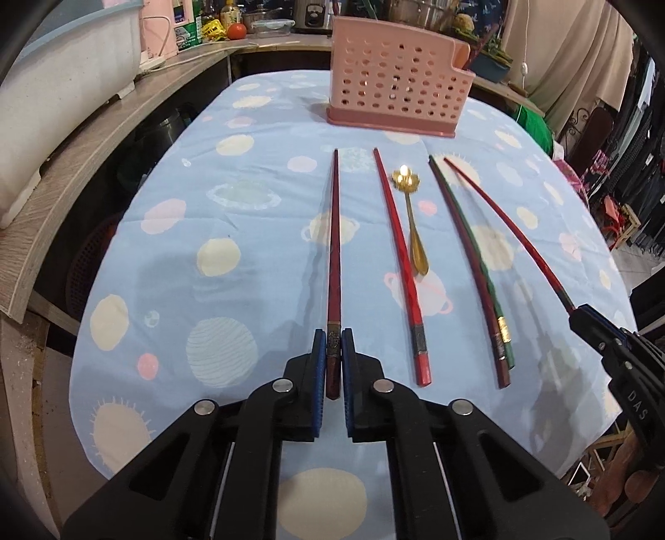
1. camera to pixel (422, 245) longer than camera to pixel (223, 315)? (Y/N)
Y
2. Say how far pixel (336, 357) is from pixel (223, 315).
approx. 0.080 meters
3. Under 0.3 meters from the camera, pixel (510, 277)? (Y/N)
Y
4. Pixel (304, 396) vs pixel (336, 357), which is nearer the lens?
pixel (304, 396)
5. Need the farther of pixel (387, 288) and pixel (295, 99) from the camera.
pixel (295, 99)
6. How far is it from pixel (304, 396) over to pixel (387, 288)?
approx. 0.113 meters
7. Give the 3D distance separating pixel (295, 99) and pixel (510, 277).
approx. 0.373 meters
